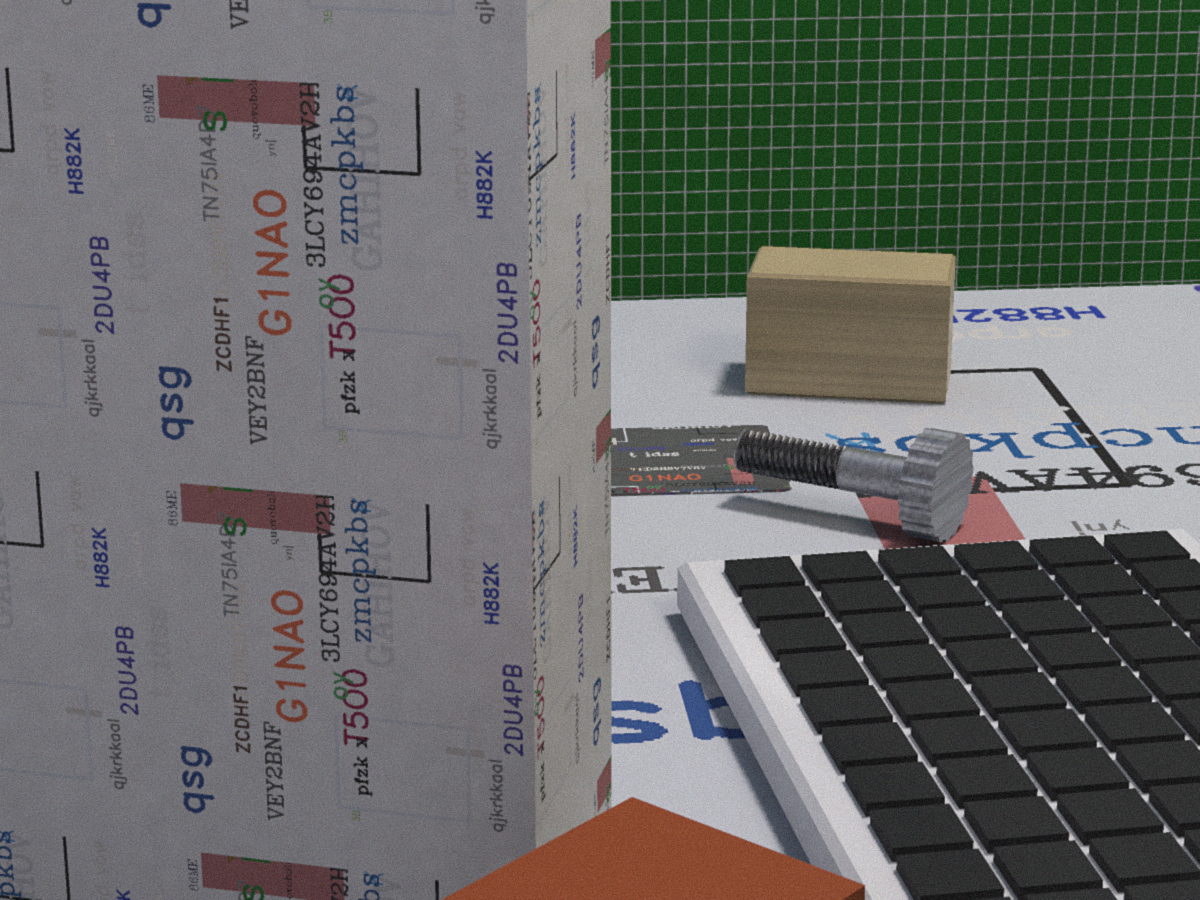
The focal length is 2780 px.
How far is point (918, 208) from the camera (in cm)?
119.5
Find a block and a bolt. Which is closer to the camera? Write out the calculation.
Block: at (850, 324), depth: about 82.2 cm
Bolt: at (910, 480), depth: about 70.8 cm
Compare the depths: 70.8 < 82.2
Closer: bolt
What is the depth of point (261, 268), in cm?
46.9
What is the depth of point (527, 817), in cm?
49.1
